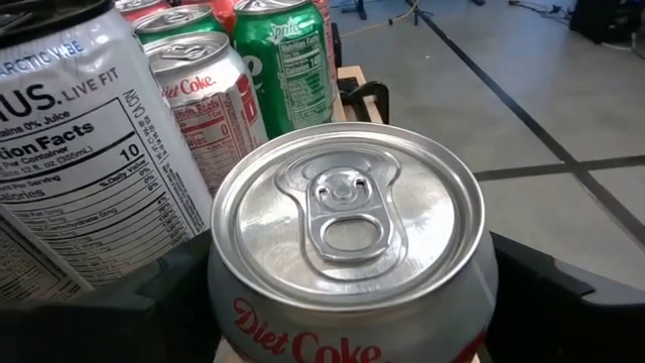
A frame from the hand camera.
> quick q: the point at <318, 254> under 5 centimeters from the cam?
nope
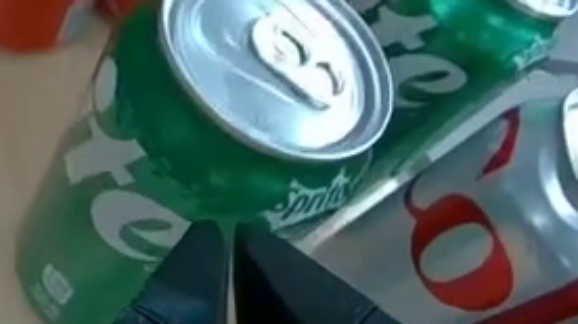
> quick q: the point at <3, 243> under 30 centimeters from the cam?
yep
